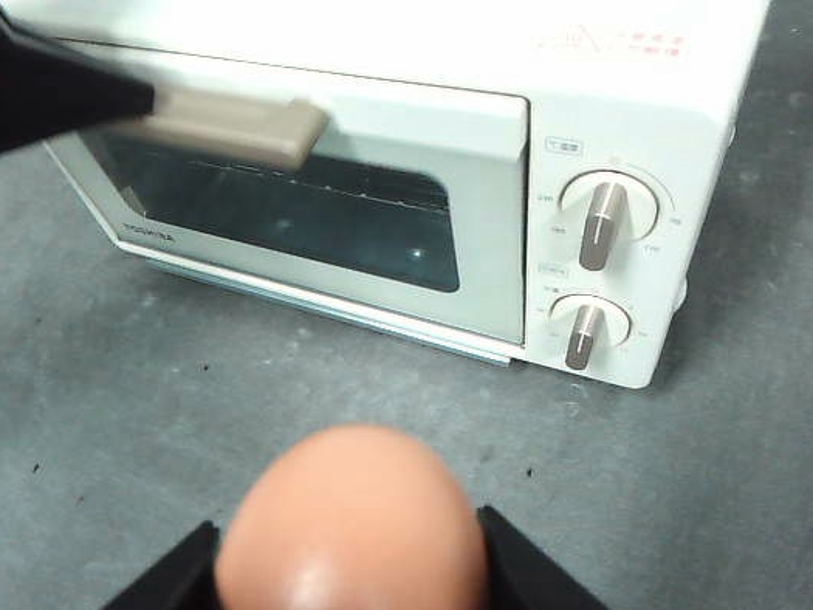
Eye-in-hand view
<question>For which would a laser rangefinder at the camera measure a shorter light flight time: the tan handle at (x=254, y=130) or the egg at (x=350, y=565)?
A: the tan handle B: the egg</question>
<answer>B</answer>
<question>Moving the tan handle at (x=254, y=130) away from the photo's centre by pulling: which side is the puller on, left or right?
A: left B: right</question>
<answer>A</answer>
